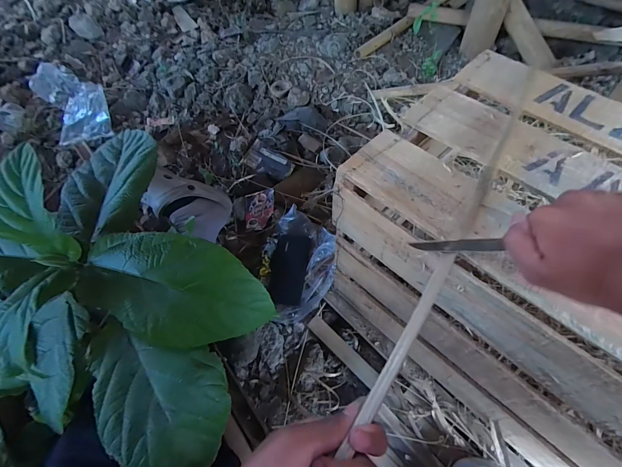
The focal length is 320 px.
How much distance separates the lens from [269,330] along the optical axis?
664 millimetres

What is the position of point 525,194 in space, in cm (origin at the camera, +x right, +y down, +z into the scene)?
(23.1, -4.2, 34.5)

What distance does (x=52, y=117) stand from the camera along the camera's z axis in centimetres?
90.7

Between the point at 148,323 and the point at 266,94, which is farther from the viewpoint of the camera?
the point at 266,94

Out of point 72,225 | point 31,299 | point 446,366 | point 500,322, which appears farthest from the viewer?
point 446,366

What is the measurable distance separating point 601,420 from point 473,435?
277 mm

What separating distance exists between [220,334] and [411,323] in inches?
8.94

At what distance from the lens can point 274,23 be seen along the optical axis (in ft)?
3.80

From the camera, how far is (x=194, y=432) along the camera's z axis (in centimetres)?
36.9

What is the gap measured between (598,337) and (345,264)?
33.5 cm

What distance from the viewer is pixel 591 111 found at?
41.2cm

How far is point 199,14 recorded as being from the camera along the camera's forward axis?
1.18 m

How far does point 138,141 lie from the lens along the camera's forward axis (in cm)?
46.4

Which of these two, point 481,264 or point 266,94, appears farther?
point 266,94

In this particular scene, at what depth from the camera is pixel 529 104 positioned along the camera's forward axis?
0.42 meters

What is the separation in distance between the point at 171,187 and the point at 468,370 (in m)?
0.67

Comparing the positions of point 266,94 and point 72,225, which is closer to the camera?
point 72,225

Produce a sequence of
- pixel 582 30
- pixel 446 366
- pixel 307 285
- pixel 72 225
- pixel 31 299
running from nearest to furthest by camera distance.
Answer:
pixel 31 299 < pixel 72 225 < pixel 446 366 < pixel 307 285 < pixel 582 30

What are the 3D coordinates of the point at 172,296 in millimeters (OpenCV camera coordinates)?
(-147, 67, 340)

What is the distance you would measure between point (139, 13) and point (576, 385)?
154.6 cm

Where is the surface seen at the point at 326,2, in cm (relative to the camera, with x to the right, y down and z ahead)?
(5.7, -86.6, 119.9)

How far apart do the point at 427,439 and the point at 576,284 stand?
0.43m

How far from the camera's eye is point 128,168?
423 mm
